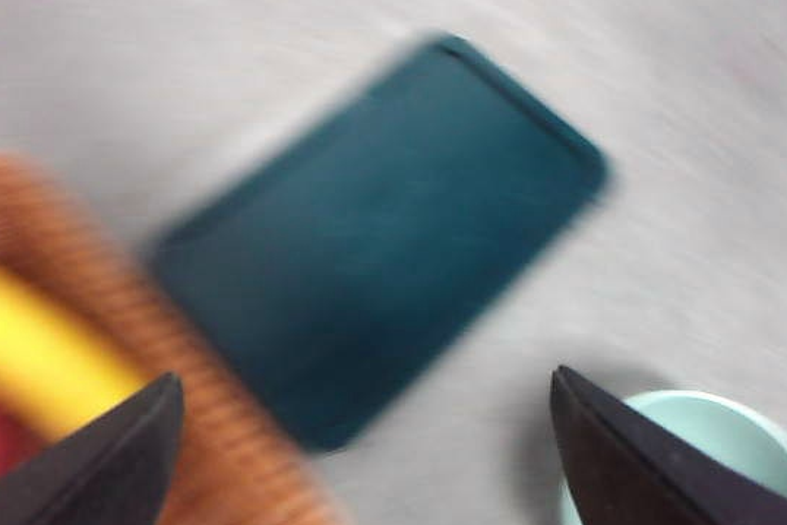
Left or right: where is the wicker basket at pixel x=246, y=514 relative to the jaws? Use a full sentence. In this image, the wicker basket at pixel x=246, y=514 sits on the gripper's left.
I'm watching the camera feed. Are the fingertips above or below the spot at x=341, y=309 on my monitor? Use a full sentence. The fingertips appear below the spot at x=341, y=309 in the 2D image.
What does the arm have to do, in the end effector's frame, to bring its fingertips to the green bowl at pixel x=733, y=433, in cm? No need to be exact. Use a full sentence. In the end effector's frame, the offset from the fingertips to the green bowl at pixel x=733, y=433 is 19 centimetres right, 16 centimetres down and 19 centimetres forward.
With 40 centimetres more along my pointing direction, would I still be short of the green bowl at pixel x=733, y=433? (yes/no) no
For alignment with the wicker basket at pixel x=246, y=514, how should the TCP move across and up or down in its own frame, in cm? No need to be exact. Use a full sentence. The in-plane displacement from the gripper axis to the wicker basket at pixel x=246, y=514 amounts to 6 centimetres left and 18 centimetres down.
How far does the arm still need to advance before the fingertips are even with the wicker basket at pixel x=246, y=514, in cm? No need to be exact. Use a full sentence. Only counting the approach direction, the wicker basket at pixel x=246, y=514 is forward of the fingertip plane by 15 centimetres.
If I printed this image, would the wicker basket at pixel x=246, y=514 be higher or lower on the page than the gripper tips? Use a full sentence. In the image, the wicker basket at pixel x=246, y=514 appears lower than the gripper tips.
